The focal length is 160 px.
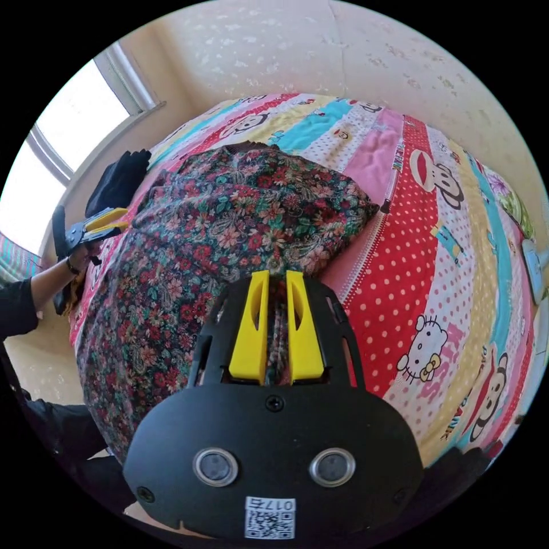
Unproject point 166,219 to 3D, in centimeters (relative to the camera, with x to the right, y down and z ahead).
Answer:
(-21.3, -11.6, 25.5)

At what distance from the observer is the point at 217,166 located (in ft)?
0.985

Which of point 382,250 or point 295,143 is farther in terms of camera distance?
point 295,143

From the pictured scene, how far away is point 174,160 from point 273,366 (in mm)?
717

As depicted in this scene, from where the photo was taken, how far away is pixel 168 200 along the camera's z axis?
274 millimetres

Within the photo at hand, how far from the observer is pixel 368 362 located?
152 mm

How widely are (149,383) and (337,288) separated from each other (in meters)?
0.328

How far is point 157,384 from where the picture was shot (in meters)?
0.182

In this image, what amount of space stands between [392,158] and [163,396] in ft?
2.213

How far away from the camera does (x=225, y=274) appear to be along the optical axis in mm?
206

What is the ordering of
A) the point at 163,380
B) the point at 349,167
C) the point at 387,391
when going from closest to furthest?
the point at 387,391 → the point at 163,380 → the point at 349,167

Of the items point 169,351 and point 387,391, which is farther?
point 169,351

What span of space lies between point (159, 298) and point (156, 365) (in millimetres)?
110

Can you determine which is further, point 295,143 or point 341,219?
point 295,143

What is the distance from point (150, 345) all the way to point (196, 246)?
182 mm

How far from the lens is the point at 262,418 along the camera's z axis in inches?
1.57

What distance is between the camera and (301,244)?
190mm

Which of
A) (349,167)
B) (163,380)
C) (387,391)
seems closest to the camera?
(387,391)

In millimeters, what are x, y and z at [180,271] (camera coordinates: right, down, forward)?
(-151, -13, 229)

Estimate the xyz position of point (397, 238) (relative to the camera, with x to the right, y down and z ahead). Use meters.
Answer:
(0.180, -0.062, 0.193)

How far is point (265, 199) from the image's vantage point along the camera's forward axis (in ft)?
0.696

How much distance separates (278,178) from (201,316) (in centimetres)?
25.7

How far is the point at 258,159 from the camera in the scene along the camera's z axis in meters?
0.255
